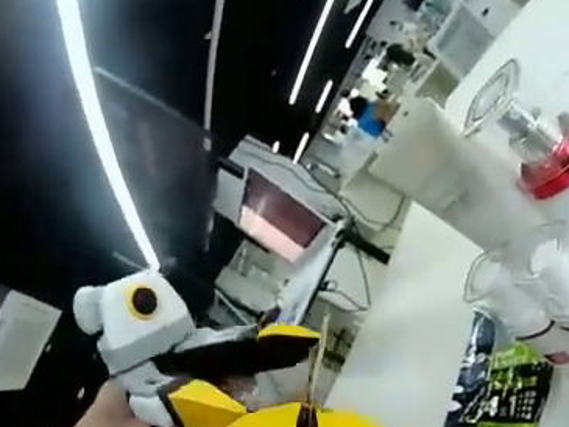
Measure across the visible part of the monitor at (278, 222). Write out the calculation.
Actual size ~ 21.1 cm
Edge pixels: (243, 197), (309, 244)
Size in the image = sqrt((309 - 243)**2 + (244 - 197)**2) = 81 px
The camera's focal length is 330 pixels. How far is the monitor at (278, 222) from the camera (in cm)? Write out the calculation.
Distance = focal length * actual size / size in the image = 330 * 21.1 / 81 = 86.0 cm
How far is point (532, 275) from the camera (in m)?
0.107
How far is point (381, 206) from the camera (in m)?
3.687
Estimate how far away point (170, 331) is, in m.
0.233
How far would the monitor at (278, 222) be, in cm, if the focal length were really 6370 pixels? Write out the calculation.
Distance = focal length * actual size / size in the image = 6370 * 21.1 / 81 = 1659.3 cm
